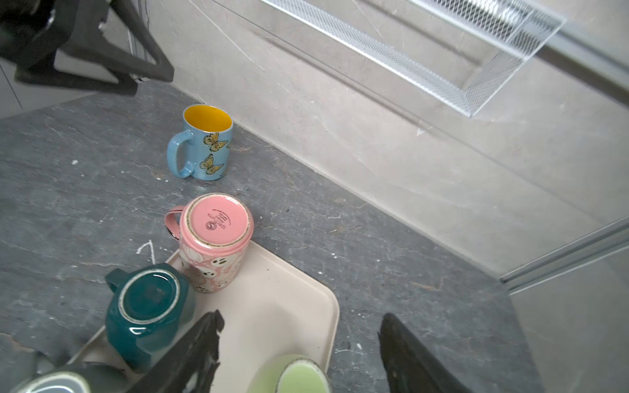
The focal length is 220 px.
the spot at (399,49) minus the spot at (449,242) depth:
-7.4 in
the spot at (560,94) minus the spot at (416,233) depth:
-7.9 in
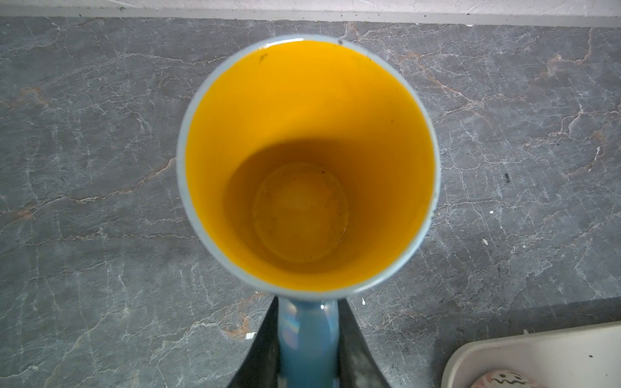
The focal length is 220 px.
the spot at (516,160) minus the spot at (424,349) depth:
1.9 in
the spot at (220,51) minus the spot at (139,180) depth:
1.4 in
